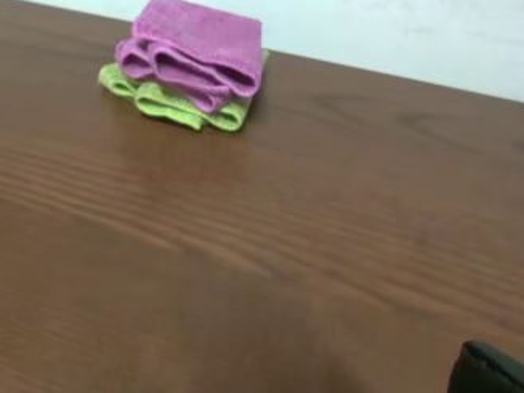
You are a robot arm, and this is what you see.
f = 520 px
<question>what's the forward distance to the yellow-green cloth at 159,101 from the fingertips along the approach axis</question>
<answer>The yellow-green cloth at 159,101 is 0.356 meters ahead.</answer>
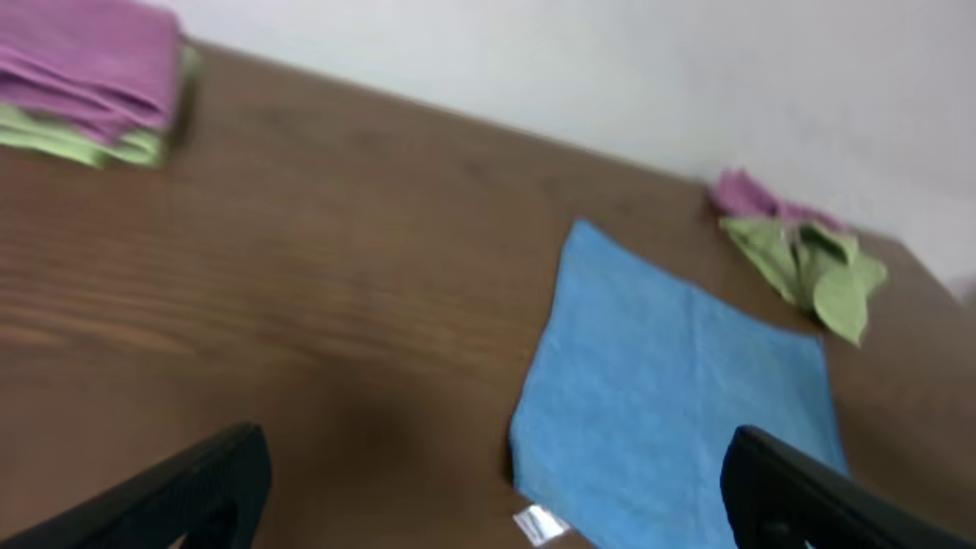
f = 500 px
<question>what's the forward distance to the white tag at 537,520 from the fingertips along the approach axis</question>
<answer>The white tag at 537,520 is 0.134 meters ahead.</answer>
